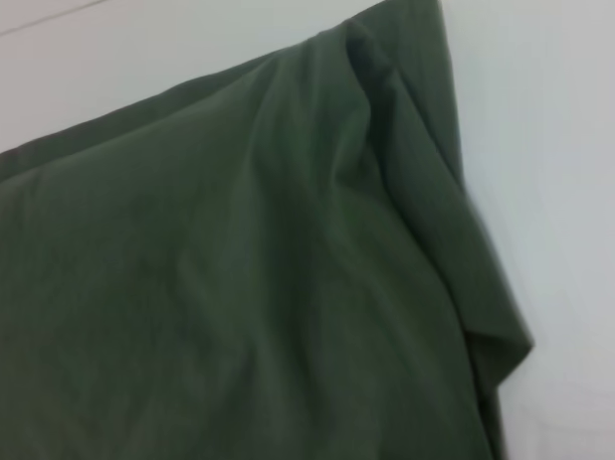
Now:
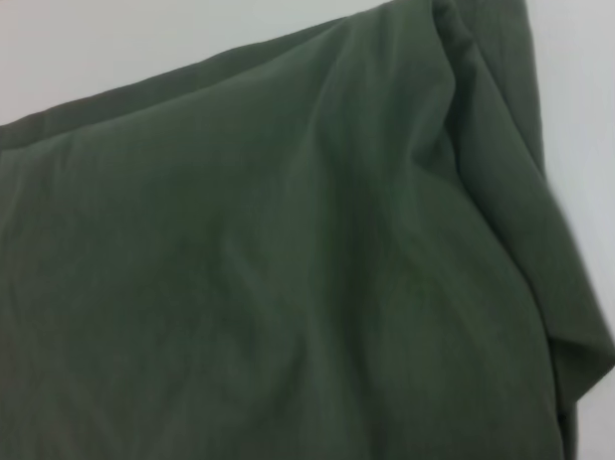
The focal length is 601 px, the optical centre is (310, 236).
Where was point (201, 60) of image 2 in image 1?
[157, 93]
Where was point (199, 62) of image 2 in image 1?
[155, 95]
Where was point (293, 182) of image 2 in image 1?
[239, 203]
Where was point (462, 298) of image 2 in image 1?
[388, 303]
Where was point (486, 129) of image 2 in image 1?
[406, 147]
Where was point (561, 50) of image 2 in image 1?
[474, 70]
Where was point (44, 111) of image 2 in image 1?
[16, 148]
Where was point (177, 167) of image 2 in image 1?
[136, 194]
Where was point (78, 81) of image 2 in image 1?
[46, 118]
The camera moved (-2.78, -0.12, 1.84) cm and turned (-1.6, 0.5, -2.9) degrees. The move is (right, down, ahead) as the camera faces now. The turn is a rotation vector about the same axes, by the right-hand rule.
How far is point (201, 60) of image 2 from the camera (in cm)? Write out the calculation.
In image 1: (157, 93)
Lens distortion: small
Without the rotation = (157, 93) rotated by (1.6, -0.5, 2.9) degrees = (158, 67)
Parallax in x = 158 − 201 = -43 px
Pixels from centre = 158 − 310 = -152 px
Depth = (focal length × move right − pixels from centre × move ahead) ÷ parallax = (601 × (-2.78) − (-152) × 1.84) ÷ (-43) = (-1670.78 − (-279.68)) ÷ (-43) = -1391.1 ÷ (-43) = 32.4 cm
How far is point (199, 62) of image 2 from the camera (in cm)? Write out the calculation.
In image 1: (155, 95)
Lens distortion: small
Without the rotation = (155, 95) rotated by (1.6, -0.5, 2.9) degrees = (156, 69)
Parallax in x = 156 − 199 = -43 px
Pixels from centre = 156 − 310 = -154 px
Depth = (focal length × move right − pixels from centre × move ahead) ÷ parallax = (601 × (-2.78) − (-154) × 1.84) ÷ (-43) = (-1670.78 − (-283.36)) ÷ (-43) = -1387.42 ÷ (-43) = 32.3 cm
